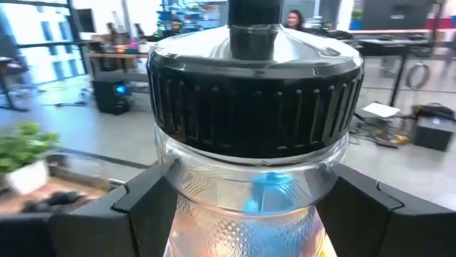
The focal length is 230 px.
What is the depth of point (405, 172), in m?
1.964
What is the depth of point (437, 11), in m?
2.619
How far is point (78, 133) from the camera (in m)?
2.845
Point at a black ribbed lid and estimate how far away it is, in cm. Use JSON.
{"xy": [255, 81], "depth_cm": 5.0}
